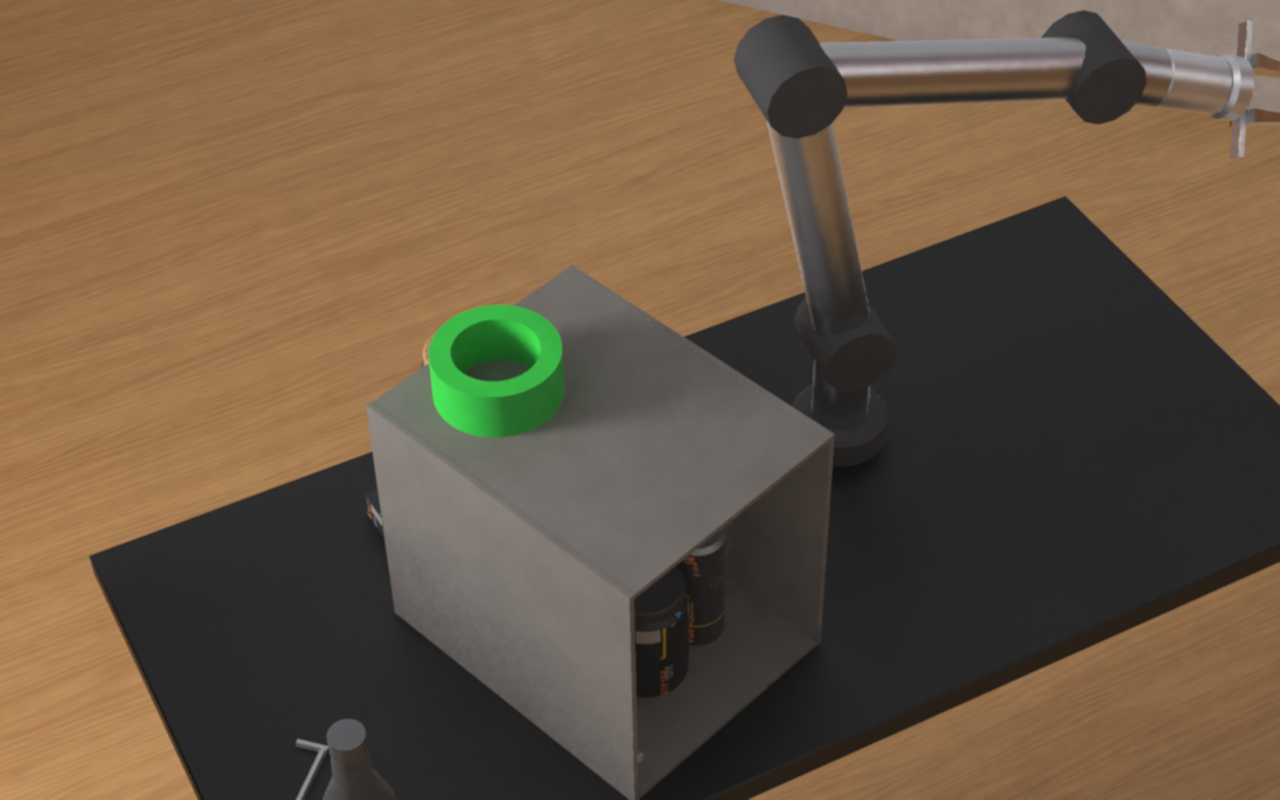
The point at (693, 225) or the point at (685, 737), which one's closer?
the point at (685, 737)
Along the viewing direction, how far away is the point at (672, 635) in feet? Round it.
7 ft
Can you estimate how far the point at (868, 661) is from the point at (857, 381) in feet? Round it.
1 ft
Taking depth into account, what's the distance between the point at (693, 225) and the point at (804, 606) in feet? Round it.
6 ft
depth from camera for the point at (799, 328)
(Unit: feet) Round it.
7 ft
